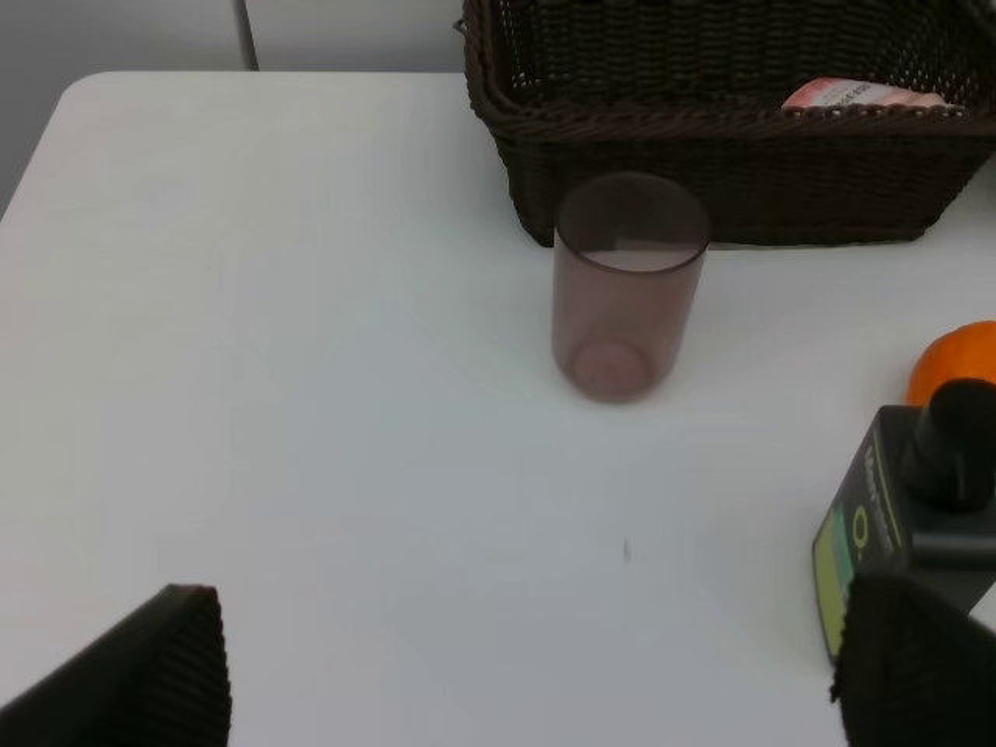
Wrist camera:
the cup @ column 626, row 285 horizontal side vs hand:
right
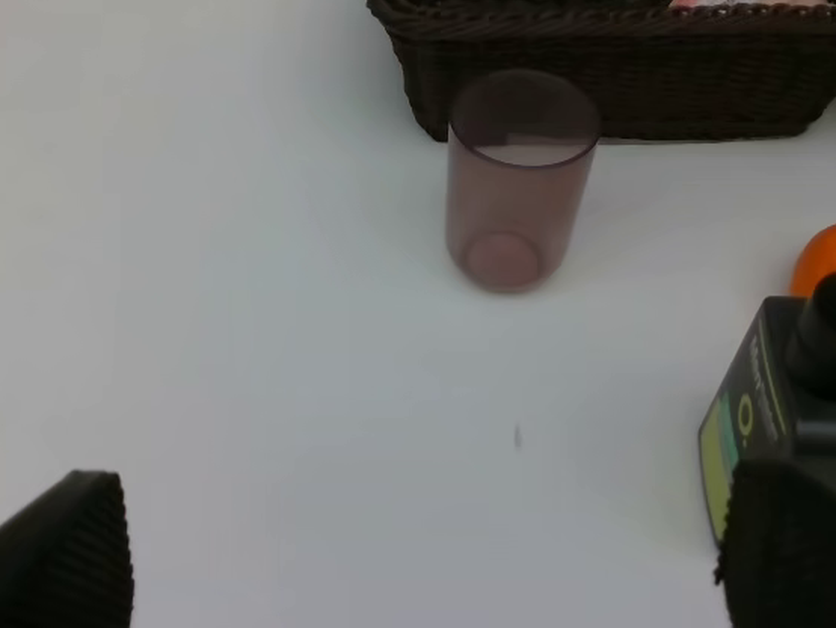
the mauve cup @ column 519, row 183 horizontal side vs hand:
right
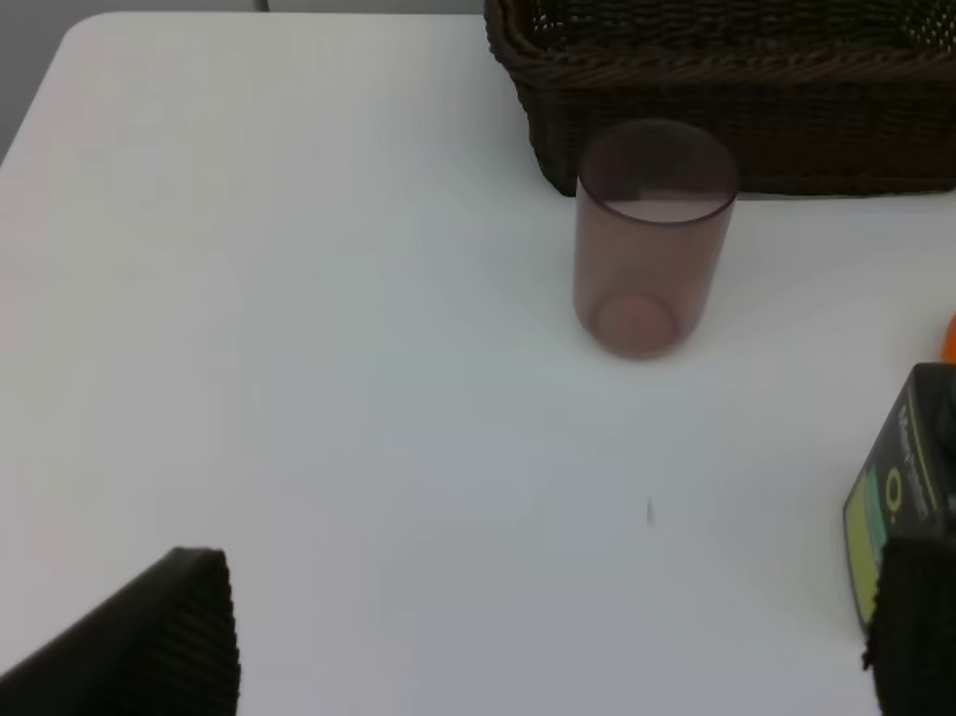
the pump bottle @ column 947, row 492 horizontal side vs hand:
right
